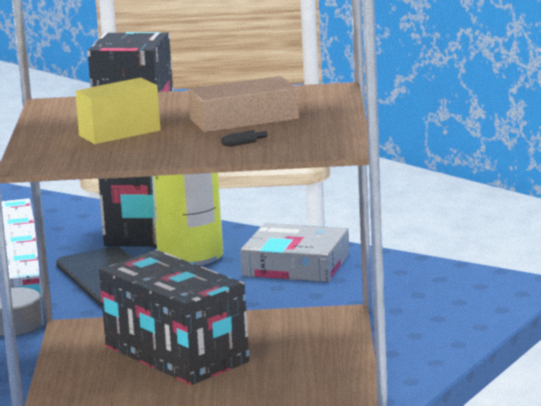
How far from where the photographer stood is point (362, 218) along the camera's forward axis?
1.714m

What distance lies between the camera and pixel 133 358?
1.652m

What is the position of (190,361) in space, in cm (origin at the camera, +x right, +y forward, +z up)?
(-6.8, 158.8, -13.4)

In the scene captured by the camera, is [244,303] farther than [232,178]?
No

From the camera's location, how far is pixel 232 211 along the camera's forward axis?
14.553 ft

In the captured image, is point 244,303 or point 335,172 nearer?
point 244,303

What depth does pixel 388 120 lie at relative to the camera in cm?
470.6

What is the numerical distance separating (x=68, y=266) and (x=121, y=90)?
37.2 cm

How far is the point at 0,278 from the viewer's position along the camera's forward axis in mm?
1492

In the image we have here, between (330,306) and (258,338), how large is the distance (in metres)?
0.095

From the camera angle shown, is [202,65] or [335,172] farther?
[335,172]

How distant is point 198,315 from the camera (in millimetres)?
1582

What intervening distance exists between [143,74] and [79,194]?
2.761 m

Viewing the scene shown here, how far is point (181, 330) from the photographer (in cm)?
158.4

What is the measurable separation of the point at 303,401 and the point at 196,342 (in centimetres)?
10.7

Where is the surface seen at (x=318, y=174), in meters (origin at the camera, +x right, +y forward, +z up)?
(0.082, 3.238, 0.049)

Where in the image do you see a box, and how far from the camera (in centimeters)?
(175, 315), 158.6 centimeters

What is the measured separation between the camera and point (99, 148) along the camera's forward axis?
1.526 metres
